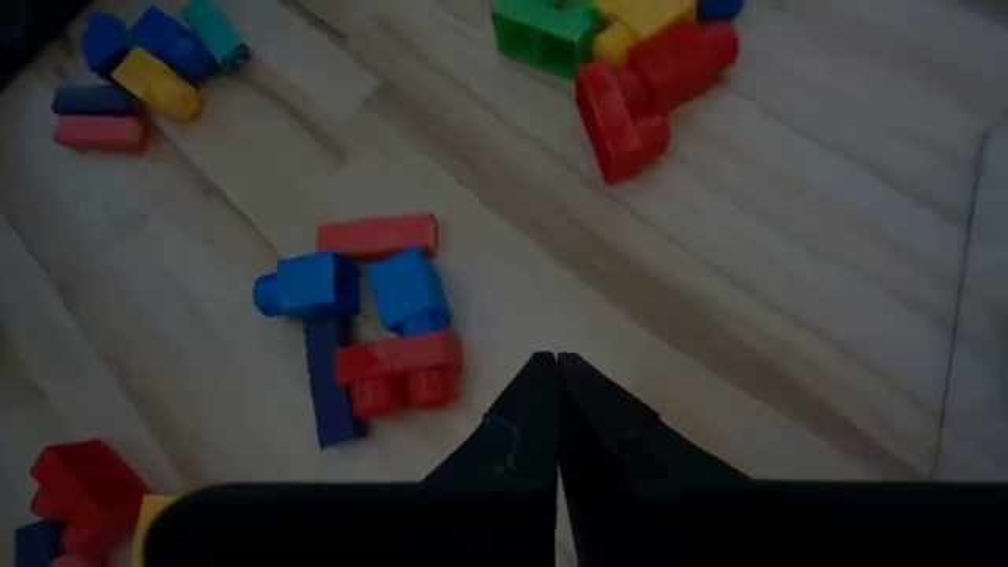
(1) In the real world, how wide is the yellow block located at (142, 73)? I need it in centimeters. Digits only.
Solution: 3.1
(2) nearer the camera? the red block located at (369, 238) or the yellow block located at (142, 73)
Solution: red block
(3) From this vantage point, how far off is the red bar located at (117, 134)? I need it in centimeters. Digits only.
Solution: 38.9
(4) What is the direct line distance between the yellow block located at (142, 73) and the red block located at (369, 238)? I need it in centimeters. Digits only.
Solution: 23.3
